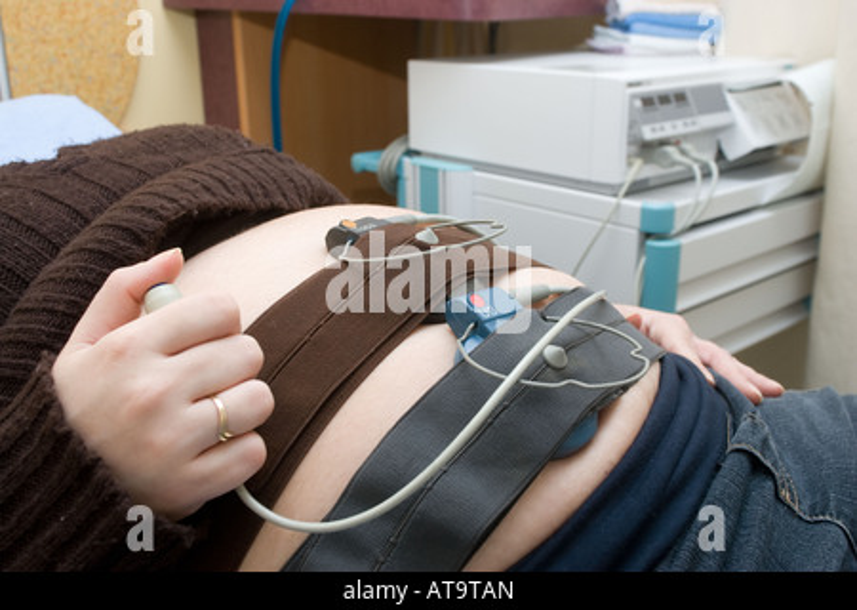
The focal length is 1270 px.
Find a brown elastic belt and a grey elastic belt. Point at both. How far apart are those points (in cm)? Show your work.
Brown elastic belt: pixel (336, 355), depth ≈ 95.0 cm
Grey elastic belt: pixel (486, 456), depth ≈ 88.7 cm
Offset across the image ≈ 12.9 cm
Depth offset = 95.0 − 88.7 = 6.3 cm
Distance = √(offset across the image² + depth offset²) = √(12.9² + 6.3²) = 14.4 cm
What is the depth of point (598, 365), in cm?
95.9
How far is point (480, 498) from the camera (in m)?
0.869
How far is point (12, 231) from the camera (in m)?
1.029
